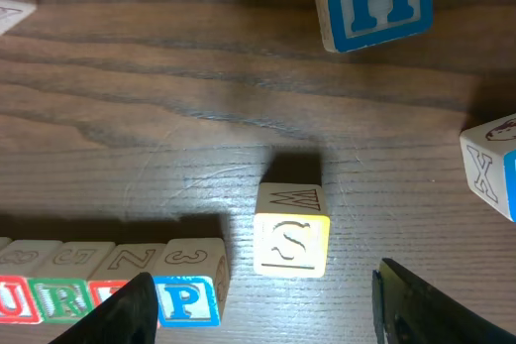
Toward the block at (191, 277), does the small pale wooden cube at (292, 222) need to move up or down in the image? down
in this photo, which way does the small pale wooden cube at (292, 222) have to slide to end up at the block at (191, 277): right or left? left
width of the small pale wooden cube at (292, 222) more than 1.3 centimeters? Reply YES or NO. YES
